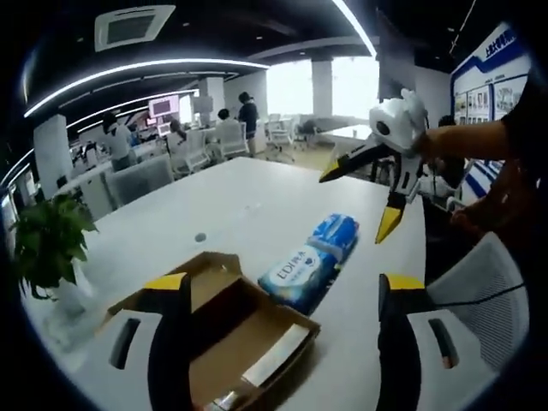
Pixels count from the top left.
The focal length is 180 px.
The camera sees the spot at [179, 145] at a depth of 227 centimetres.
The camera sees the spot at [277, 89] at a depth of 501 centimetres.
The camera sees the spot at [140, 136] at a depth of 395 centimetres.
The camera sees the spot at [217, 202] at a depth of 69 centimetres.
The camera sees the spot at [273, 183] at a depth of 83 centimetres.
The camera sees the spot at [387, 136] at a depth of 21 centimetres.
